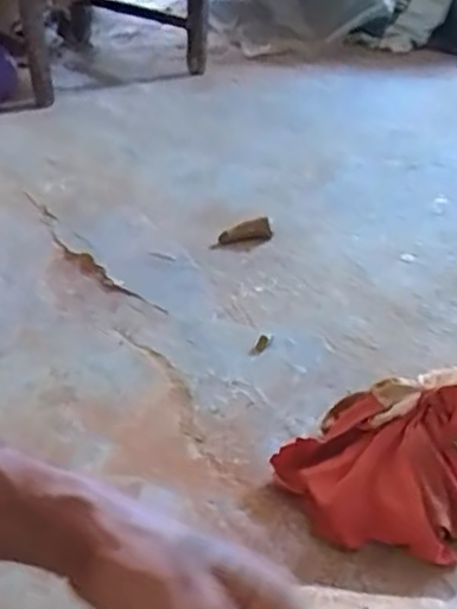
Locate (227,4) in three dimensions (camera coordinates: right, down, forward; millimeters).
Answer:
(-5, -902, 2301)

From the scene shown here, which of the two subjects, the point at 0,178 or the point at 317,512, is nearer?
the point at 317,512

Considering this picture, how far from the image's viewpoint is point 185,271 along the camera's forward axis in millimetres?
1073

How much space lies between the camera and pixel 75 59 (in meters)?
2.116

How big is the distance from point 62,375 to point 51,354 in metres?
0.049

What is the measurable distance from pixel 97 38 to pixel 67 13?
0.124 m

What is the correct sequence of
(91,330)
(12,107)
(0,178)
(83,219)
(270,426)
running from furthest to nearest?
1. (12,107)
2. (0,178)
3. (83,219)
4. (91,330)
5. (270,426)

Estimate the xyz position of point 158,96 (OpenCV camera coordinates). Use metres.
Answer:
(-0.167, -0.487, 1.777)

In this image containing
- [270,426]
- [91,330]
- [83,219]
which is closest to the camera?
[270,426]

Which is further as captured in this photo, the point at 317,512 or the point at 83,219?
the point at 83,219

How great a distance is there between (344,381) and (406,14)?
164.6cm

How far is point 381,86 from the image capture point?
6.292ft

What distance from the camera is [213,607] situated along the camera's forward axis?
0.290 metres

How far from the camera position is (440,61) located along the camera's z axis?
6.748ft

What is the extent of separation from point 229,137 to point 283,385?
91.0 cm

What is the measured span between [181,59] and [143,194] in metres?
0.886

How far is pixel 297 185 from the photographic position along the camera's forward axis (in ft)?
4.539

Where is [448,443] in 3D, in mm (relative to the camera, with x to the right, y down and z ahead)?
(203, 129, 669)

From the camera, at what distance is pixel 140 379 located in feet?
2.791

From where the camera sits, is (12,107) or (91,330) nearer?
(91,330)

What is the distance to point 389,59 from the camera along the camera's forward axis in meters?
2.146

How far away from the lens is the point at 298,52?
7.121 feet

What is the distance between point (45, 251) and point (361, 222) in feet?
1.705
